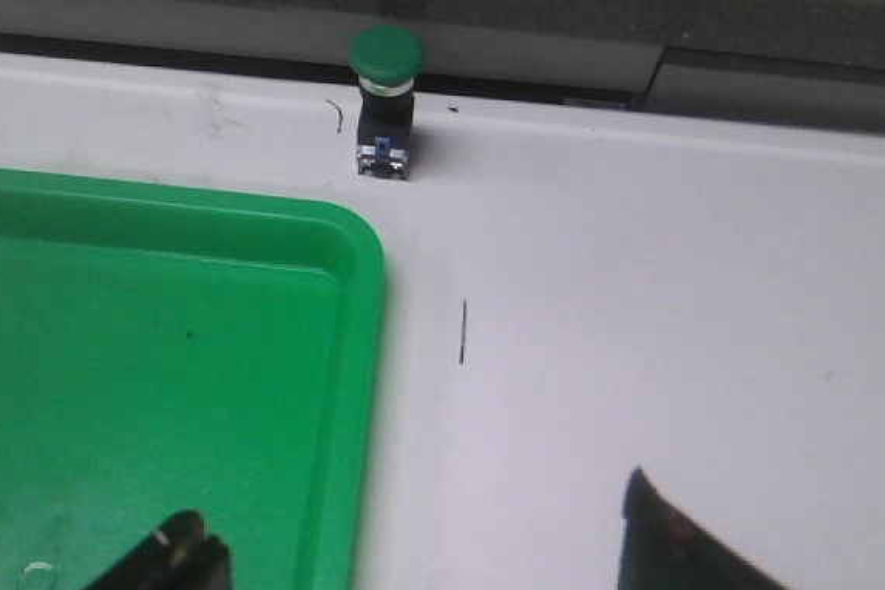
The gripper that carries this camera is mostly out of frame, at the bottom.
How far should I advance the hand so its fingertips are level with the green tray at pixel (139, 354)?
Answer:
Approx. 25.2 cm.
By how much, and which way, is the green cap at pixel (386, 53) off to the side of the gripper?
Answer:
1.4 cm left, more or less.
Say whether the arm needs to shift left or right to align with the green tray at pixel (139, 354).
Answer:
Left, as far as I can tell.
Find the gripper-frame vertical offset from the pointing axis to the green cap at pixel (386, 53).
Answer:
The TCP, moving up or down in the tool frame to center on the green cap at pixel (386, 53), needs to go 7.7 cm up.
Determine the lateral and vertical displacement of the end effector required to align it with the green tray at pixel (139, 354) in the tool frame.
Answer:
It's 13.5 cm left and 6.1 cm down in the gripper's frame.
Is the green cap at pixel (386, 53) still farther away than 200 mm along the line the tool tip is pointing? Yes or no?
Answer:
yes
